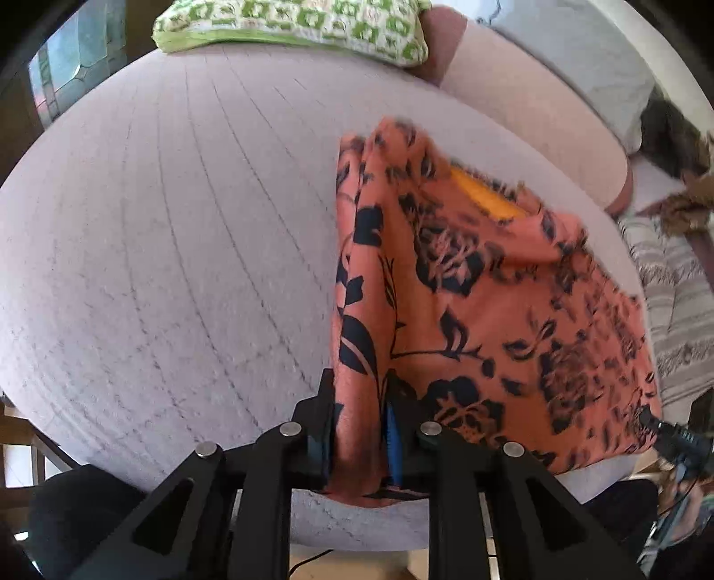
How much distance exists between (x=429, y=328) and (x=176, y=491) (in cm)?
14.7

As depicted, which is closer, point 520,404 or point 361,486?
point 361,486

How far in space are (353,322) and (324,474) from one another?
60 mm

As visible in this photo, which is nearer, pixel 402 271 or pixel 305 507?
pixel 305 507

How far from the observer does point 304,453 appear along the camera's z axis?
7.4 centimetres

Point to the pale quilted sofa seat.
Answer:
(178, 232)

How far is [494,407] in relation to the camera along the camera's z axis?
0.153 metres

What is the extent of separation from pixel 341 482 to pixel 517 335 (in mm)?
165

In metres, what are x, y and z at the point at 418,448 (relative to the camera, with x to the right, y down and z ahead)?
(0.019, 0.043, 0.073)

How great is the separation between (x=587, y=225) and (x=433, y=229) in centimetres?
52.6

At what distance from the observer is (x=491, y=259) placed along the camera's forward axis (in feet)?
0.602

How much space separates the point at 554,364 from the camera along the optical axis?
7.25 inches

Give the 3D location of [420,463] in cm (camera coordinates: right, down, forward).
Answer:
(1.9, 4.6, 6.9)

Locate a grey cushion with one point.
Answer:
(575, 58)

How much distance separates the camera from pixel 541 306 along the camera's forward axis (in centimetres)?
20.0

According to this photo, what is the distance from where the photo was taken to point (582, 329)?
210mm

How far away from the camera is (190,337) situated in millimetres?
131

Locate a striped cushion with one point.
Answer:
(673, 304)

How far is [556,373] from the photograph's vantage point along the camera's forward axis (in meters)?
0.182

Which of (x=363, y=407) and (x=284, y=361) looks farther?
(x=284, y=361)
